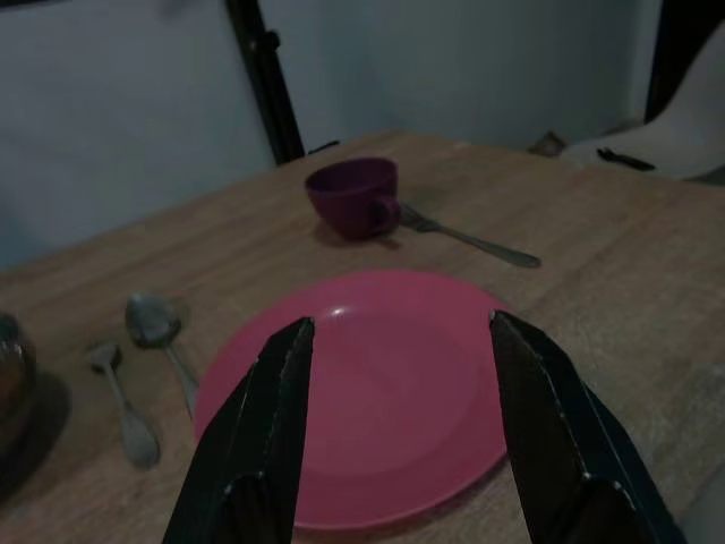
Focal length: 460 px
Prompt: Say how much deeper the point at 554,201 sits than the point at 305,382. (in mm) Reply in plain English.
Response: Approximately 369 mm.

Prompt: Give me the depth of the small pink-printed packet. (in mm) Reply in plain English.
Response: I don't see a small pink-printed packet.

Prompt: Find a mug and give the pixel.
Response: 356,198

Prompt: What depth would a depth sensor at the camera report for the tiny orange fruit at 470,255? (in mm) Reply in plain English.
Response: This photo doesn't show any tiny orange fruit.

